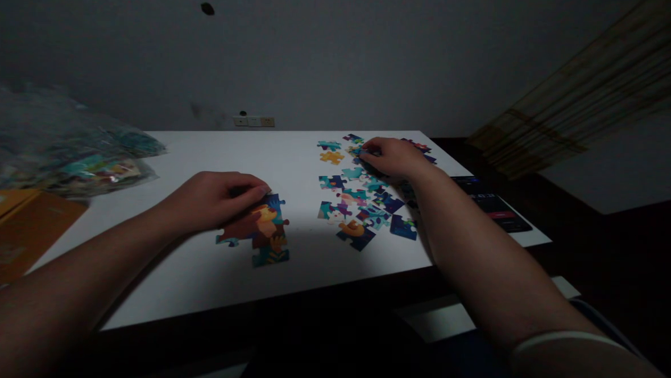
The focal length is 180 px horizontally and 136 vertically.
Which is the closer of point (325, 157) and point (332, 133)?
point (325, 157)

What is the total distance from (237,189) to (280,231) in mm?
101

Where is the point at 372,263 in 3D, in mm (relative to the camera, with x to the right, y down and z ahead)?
(50, 134, 252)

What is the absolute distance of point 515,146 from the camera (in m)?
1.518

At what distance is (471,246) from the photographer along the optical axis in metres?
0.220

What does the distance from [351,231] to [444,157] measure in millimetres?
369

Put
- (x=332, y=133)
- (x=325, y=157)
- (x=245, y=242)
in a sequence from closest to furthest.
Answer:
1. (x=245, y=242)
2. (x=325, y=157)
3. (x=332, y=133)

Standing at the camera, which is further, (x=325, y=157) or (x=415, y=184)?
(x=325, y=157)

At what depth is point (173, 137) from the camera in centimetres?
36.9

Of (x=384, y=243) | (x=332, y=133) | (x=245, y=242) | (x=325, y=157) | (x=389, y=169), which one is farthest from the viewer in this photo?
(x=332, y=133)

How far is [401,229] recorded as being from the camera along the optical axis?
0.296 m

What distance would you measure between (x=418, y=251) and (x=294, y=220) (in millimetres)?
198

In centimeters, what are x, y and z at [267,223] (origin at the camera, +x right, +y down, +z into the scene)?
(-10.5, 6.9, 26.6)

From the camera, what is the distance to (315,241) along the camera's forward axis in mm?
258

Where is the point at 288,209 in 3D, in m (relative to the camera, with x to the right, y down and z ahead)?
(-0.079, 0.044, 0.289)

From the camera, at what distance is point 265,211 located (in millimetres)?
279

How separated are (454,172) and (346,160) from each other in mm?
256

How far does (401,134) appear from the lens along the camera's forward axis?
52.7 centimetres

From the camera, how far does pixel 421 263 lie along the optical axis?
0.265m

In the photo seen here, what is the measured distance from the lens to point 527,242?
0.317 metres

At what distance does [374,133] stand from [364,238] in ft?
1.376

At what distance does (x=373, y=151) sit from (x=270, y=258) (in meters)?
0.317

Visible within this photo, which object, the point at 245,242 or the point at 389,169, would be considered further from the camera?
the point at 389,169
